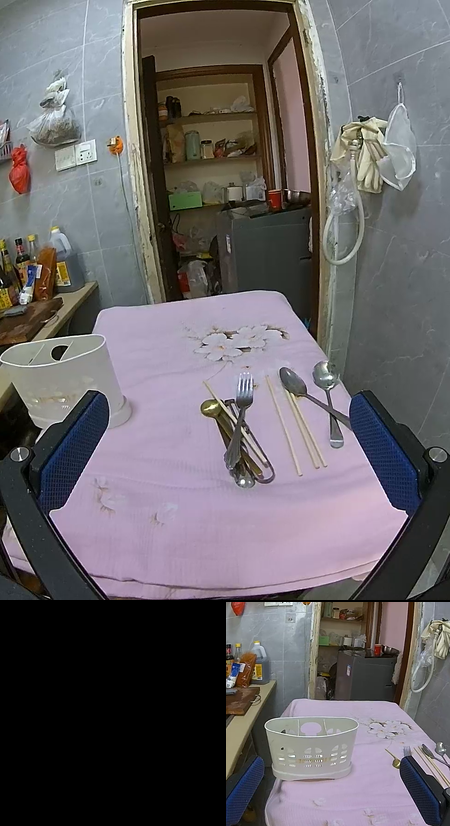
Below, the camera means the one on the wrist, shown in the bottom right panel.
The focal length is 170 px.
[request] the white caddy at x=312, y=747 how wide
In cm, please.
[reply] Something like 17.5 centimetres.
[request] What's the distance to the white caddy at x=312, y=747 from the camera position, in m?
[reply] Close to 0.306 metres.
